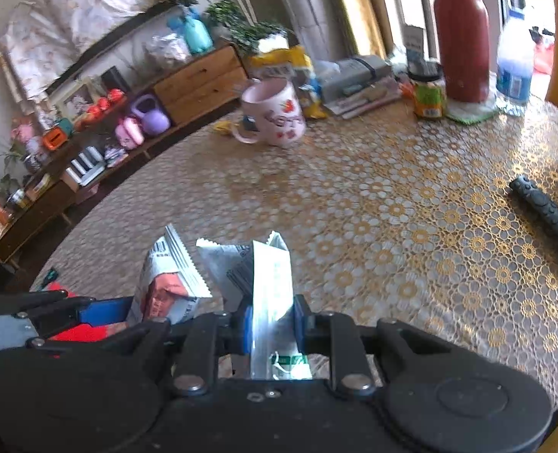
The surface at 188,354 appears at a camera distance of 0.2 ft.
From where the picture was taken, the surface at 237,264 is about 0.5 ft away.
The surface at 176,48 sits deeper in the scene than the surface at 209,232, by 3.0 ft.
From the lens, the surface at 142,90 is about 4.6 ft away.
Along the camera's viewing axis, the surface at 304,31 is 4.7 ft out.
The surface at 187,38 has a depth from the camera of 4.4 ft.
